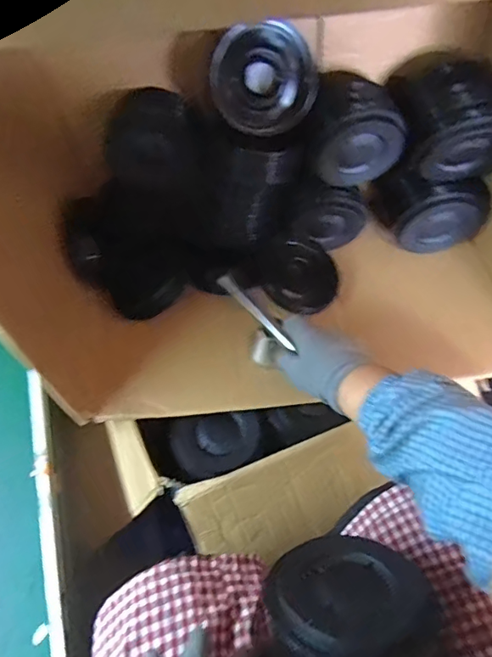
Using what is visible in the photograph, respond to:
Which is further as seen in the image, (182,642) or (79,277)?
(79,277)

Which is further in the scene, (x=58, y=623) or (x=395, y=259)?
(x=395, y=259)

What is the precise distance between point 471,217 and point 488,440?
414 mm

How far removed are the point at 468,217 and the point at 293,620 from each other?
553 mm

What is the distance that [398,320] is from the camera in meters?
0.715

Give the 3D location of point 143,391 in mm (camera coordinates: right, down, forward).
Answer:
(-136, 84, 652)

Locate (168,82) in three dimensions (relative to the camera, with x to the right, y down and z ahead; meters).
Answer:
(-0.099, -0.313, 0.627)

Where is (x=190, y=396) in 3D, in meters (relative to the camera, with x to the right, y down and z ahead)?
(-0.074, 0.091, 0.654)

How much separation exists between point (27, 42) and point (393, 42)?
1.481 feet

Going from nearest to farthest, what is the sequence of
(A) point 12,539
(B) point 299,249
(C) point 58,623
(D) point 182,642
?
1. (D) point 182,642
2. (C) point 58,623
3. (A) point 12,539
4. (B) point 299,249

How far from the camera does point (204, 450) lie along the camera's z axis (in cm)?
63.3

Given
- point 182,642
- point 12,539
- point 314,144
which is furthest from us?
point 314,144

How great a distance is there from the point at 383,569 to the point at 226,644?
14.3cm

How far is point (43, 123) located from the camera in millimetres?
609

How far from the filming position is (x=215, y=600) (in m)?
0.424

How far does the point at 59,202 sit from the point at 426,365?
545mm

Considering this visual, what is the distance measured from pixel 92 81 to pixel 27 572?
1.879 ft

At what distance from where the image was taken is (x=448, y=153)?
2.004 feet

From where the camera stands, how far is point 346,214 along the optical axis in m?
0.700

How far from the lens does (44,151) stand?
2.033ft

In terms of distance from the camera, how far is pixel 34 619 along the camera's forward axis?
49.4 centimetres

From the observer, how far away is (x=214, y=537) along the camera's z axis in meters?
0.594

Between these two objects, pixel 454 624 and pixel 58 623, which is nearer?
pixel 454 624
